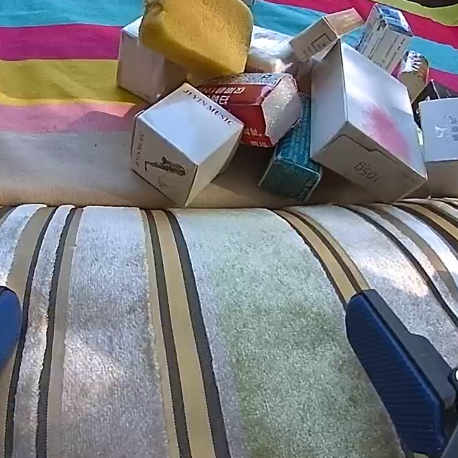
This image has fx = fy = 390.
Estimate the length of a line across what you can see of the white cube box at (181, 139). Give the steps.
Physical size ≈ 5.4 cm
Edge pixels: (148, 181), (212, 102)
Apparent size = √((212 − 148)² + (181 − 102)²) = 102 px
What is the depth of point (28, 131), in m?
0.22
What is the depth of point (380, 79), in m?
0.23
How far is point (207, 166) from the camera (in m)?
0.19
